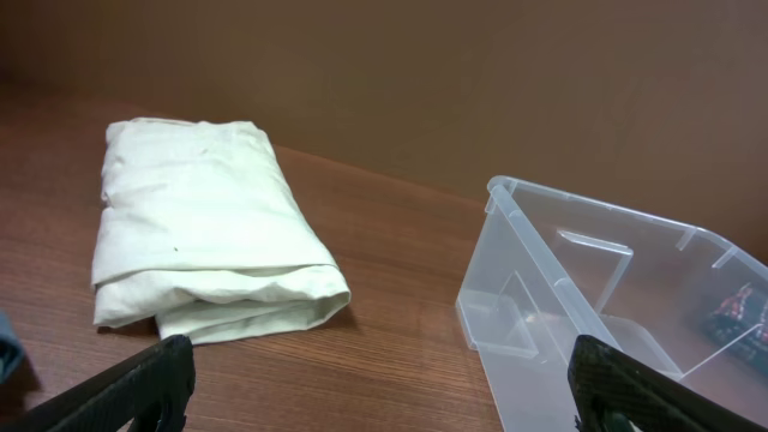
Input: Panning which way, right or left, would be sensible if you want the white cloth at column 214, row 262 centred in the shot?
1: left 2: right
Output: 1
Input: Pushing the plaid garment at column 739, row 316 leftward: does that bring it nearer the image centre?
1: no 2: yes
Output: 2
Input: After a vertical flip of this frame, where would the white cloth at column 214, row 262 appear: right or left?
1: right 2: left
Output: 2
